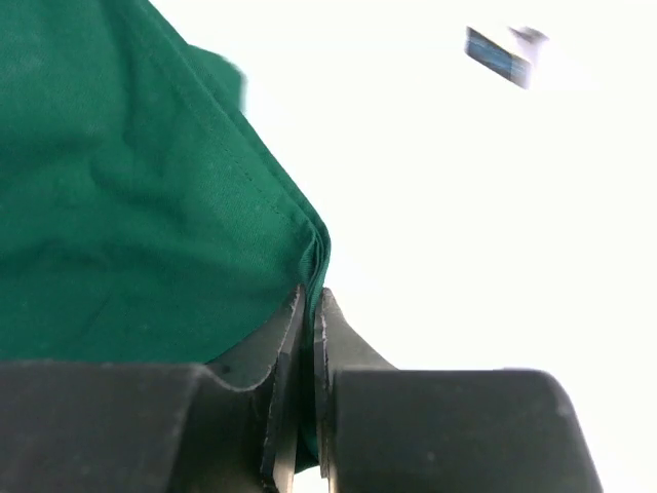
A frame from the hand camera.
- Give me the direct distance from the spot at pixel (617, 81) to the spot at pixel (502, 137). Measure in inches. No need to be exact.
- About 5 in.
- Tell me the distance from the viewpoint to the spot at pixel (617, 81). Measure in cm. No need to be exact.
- About 42 cm.
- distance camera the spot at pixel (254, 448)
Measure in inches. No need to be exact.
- About 2 in.
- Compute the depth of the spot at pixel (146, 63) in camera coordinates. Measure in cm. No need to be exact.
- About 19 cm.
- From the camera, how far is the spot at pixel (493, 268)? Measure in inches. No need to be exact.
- About 17 in.
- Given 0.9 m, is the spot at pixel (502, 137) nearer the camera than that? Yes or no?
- Yes.
